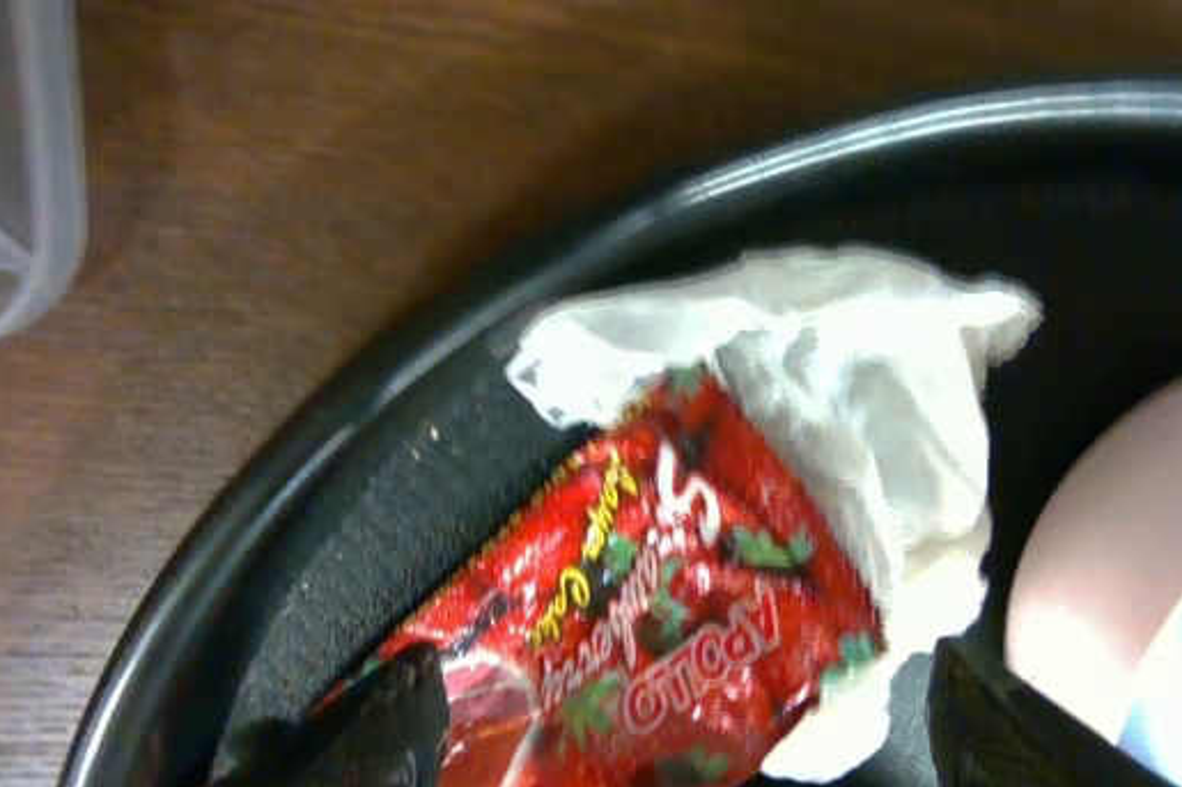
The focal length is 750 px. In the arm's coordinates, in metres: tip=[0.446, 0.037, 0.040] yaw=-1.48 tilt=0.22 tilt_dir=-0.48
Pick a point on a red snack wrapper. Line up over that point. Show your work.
Red snack wrapper: at (648, 622)
Spot straight below the gripper: (669, 584)
Gap right in the picture ≈ -0.003 m
Gap up in the picture ≈ -0.007 m
Picture right, in the arm's axes = (cos(yaw), sin(yaw)) = (cos(-1.48), sin(-1.48)) = (0.091, -0.996)
Picture up, in the arm's axes = (-sin(yaw), cos(yaw)) = (0.996, 0.091)
Move = gap right * picture right + gap up * picture up = -0.003 * (0.091, -0.996) + (-0.007) * (0.996, 0.091) = (-0.007, 0.002) m
New position = tip + move = (0.446, 0.037) + (-0.007, 0.002) = (0.439, 0.039) m
Distance to move = sqrt((-0.007)^2 + 0.002^2) = 0.007 m
Lined up before moving (within 0.02 m)? 0.007 < 0.02, so yes
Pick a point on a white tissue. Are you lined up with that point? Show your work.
White tissue: at (845, 340)
Spot straight below the gripper: (669, 584)
Gap right in the picture ≈ 0.028 m
Gap up in the picture ≈ 0.039 m
Picture right, in the arm's axes = (cos(yaw), sin(yaw)) = (cos(-1.48), sin(-1.48)) = (0.091, -0.996)
Picture up, in the arm's axes = (-sin(yaw), cos(yaw)) = (0.996, 0.091)
Move = gap right * picture right + gap up * picture up = 0.028 * (0.091, -0.996) + 0.039 * (0.996, 0.091) = (0.041, -0.024) m
New position = tip + move = (0.446, 0.037) + (0.041, -0.024) = (0.487, 0.013) m
Distance to move = sqrt(0.041^2 + (-0.024)^2) = 0.048 m
Lined up (within 0.02 m)? 0.048 >= 0.02, so no
